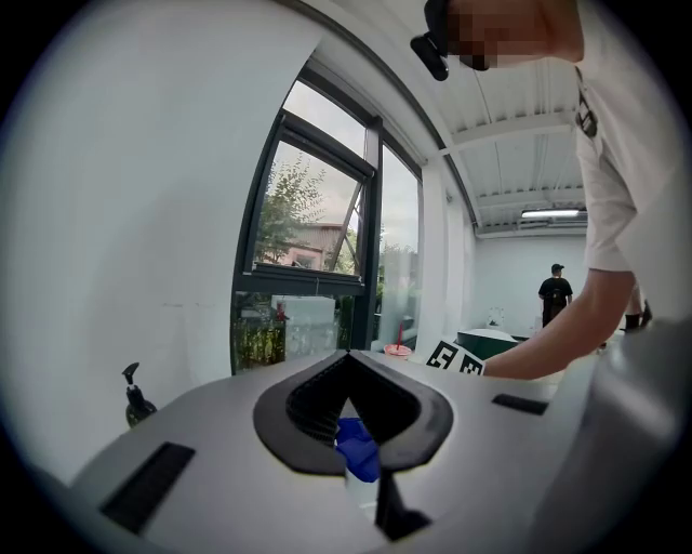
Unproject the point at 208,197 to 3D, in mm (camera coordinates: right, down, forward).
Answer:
(-318, -172, 285)

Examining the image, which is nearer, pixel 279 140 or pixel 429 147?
pixel 279 140

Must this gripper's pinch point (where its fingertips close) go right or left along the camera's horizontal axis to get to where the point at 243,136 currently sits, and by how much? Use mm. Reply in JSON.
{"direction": "left", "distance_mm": 284}

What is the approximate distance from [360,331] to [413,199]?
164.1cm

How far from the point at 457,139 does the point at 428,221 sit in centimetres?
109.3

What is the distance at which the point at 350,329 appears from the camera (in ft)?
3.569

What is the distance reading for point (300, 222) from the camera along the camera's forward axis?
0.803 meters

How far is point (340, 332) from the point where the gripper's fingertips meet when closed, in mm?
1110

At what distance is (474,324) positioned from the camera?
3.214 m

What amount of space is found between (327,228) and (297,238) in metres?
0.193

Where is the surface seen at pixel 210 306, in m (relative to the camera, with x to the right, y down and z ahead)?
(-0.315, 0.078, 0.306)

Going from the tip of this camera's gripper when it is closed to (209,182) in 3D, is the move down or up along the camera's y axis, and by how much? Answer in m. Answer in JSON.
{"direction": "up", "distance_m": 0.263}

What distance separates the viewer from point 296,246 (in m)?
0.793

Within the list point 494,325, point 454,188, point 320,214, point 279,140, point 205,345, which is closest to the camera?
point 205,345

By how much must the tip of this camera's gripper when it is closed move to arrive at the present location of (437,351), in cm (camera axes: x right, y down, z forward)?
(14.8, 8.3, 13.7)

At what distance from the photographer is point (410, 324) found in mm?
1895

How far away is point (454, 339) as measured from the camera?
5.887ft

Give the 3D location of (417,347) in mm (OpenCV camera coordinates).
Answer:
(723, 772, 1511)

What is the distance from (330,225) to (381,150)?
0.801 meters

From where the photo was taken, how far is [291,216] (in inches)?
30.36

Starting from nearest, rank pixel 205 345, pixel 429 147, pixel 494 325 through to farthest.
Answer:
1. pixel 205 345
2. pixel 429 147
3. pixel 494 325

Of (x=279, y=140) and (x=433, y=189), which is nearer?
(x=279, y=140)

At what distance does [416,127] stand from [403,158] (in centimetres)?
35.7

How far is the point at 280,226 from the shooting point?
0.734 m

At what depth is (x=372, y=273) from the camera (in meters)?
1.012

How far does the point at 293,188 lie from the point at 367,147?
830mm

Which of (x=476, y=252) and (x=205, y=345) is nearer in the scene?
(x=205, y=345)
